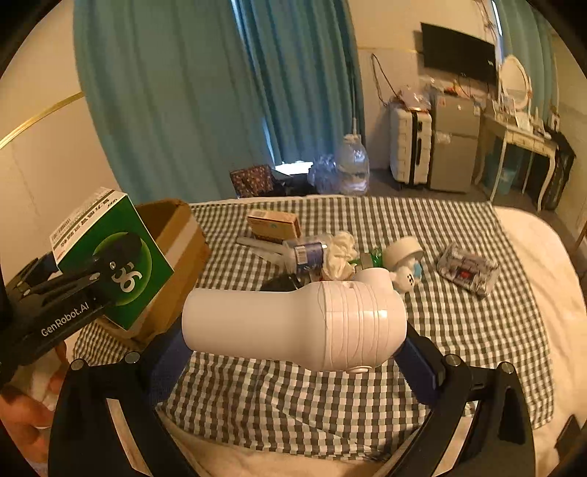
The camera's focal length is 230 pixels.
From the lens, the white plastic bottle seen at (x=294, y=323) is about 83 millimeters away.
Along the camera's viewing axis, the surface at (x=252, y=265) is 423 millimeters out.
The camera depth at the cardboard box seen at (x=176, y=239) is 362 millimeters.
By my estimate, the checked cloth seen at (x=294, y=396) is 240 millimeters from the camera.
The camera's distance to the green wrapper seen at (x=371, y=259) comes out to 327 millimeters.
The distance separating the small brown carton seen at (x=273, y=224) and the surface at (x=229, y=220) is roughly 177 millimeters.
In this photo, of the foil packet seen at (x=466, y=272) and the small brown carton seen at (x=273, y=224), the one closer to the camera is the foil packet.
